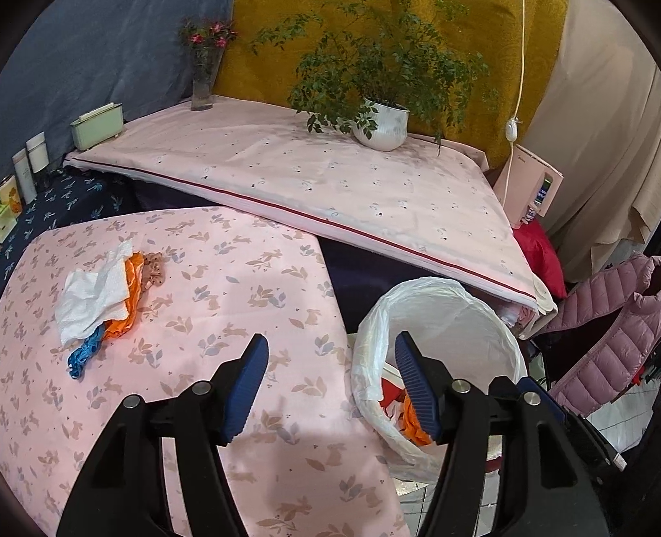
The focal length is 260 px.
**Is it the case that the surface at (317, 184) is closer to the camera than the surface at (383, 481)? True or false?**
False

**Is the surface at (408, 459) more remote from the camera than the surface at (339, 115)? True or false?**
False

**Looking at this photo, is the surface at (416, 55) or the surface at (176, 403) farther from where the picture was taken?**
surface at (416, 55)

